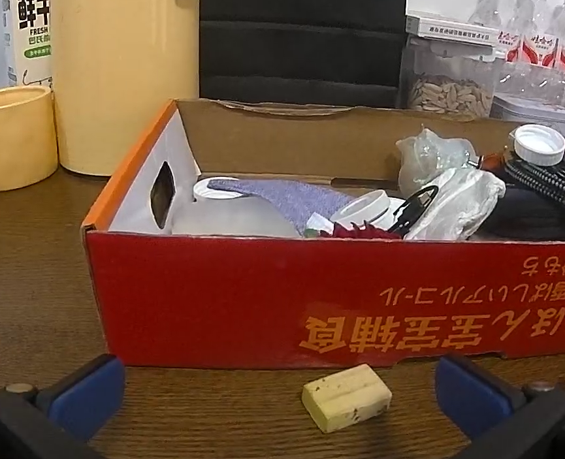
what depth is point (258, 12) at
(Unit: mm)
Roughly 502 mm.
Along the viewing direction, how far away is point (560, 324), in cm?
Roughly 21.4 cm from the viewpoint.
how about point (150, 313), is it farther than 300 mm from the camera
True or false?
false
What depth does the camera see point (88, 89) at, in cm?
It's about 37.8 cm away.
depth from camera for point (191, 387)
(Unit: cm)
20.5 cm from the camera.
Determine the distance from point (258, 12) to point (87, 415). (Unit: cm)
Close to 48.3 cm.
